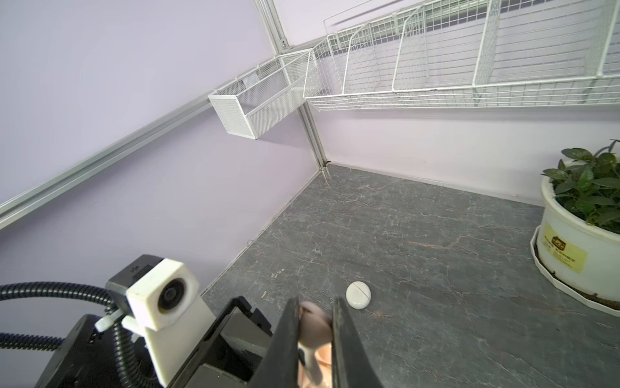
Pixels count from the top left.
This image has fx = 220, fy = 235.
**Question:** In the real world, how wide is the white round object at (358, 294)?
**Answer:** About 4.9 centimetres.

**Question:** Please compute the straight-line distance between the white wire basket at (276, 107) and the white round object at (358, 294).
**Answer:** About 43.8 centimetres.

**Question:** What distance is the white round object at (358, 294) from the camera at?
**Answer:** About 43.4 centimetres.

